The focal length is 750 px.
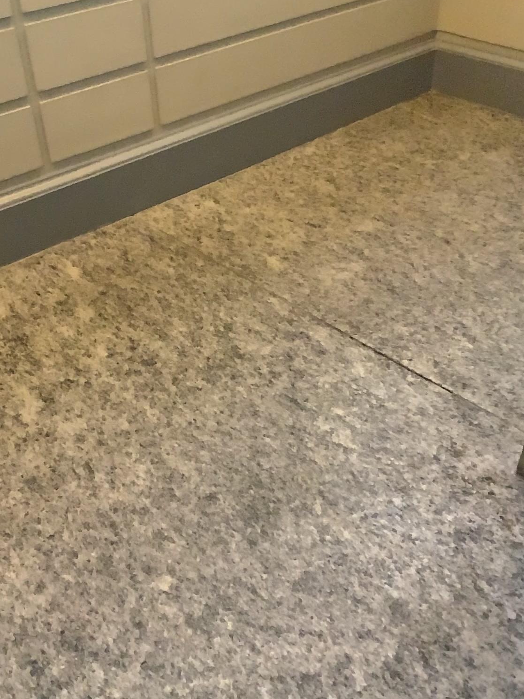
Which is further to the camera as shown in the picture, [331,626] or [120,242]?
[120,242]

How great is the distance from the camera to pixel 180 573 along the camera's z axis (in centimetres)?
199

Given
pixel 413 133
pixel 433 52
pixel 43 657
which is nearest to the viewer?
pixel 43 657

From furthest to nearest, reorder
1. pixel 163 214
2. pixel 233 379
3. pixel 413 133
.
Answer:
pixel 413 133, pixel 163 214, pixel 233 379

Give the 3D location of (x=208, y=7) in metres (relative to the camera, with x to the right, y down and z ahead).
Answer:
(-0.25, -1.59, 3.52)

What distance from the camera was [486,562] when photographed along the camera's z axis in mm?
2006

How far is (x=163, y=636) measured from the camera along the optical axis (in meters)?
1.84

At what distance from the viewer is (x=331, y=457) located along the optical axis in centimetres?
233

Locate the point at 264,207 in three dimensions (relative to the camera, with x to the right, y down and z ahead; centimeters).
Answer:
(1, -70, 370)

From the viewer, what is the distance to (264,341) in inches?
111

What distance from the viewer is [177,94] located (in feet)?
11.8

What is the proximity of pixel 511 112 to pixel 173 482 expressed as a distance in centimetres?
342

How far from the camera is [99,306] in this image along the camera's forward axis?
3.02 metres

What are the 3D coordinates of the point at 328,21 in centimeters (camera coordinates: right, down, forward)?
(36, -177, 410)

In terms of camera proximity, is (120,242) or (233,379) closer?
(233,379)

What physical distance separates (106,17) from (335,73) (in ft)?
5.09

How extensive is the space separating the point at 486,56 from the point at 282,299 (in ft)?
8.19

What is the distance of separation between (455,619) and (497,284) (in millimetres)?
1628

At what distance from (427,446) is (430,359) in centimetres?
46

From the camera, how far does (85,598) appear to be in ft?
6.31

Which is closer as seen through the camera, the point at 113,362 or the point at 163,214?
the point at 113,362

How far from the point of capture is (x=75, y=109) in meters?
3.24

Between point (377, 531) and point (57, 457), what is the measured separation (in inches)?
40.0
